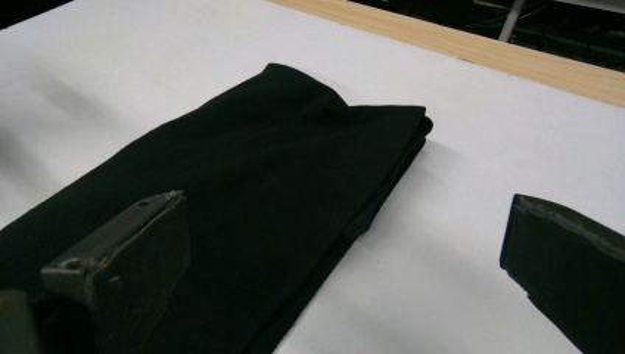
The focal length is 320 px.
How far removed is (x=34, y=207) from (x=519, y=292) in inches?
13.04

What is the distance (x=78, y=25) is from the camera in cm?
44.4

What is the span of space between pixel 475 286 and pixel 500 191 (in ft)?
0.262

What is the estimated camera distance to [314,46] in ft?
1.215

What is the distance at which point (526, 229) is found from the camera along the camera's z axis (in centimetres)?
8.1

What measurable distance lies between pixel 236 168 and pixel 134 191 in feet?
0.254

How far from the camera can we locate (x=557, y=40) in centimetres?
145.7

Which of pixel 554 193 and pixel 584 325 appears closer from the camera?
pixel 584 325

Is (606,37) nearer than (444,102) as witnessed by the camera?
No

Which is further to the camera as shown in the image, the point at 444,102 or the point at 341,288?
the point at 444,102

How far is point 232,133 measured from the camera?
277 mm

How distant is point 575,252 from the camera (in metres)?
0.070

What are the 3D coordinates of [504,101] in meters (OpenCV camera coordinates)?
(0.178, -0.070, 0.294)

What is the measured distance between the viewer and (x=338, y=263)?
209mm

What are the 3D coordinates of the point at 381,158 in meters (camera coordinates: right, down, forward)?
(0.046, -0.012, 0.215)

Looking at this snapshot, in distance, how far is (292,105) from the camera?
0.272 metres

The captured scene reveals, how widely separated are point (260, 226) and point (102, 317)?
0.532 ft

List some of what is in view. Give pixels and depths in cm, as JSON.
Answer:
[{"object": "cloth", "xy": [243, 192], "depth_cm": 22.9}]
